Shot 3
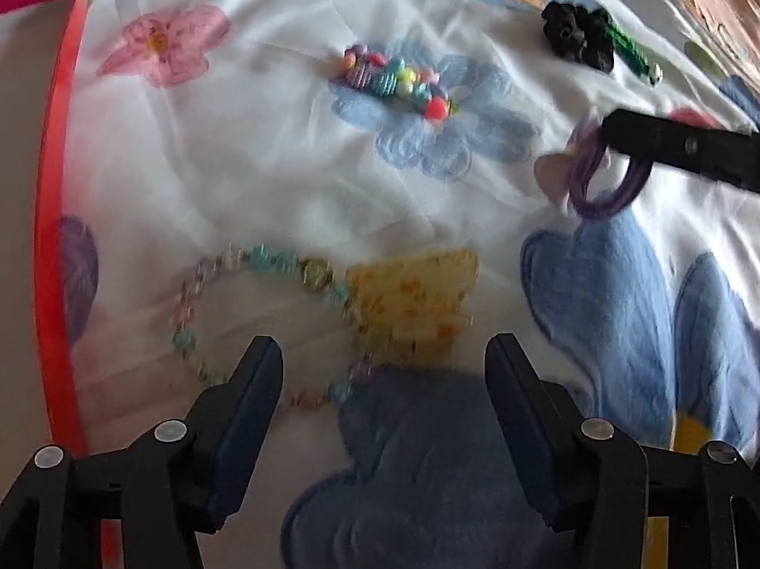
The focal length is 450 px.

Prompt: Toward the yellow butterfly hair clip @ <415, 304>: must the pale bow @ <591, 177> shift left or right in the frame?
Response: left

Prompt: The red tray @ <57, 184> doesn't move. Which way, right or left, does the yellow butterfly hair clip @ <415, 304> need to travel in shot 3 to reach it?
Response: left

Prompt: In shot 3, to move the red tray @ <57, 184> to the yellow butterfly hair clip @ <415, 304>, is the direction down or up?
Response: down

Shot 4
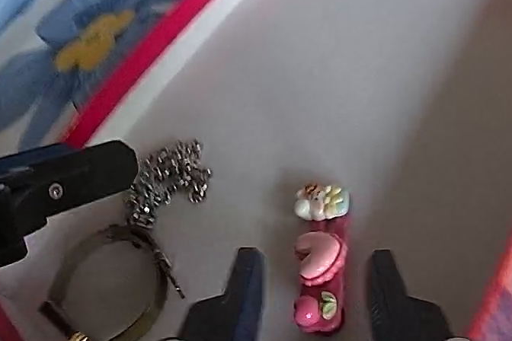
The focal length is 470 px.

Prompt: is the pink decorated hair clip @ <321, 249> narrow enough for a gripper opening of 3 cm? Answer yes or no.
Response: yes

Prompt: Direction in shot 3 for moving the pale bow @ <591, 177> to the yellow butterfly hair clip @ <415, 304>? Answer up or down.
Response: down

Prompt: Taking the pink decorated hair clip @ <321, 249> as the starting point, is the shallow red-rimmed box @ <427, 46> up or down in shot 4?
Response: up

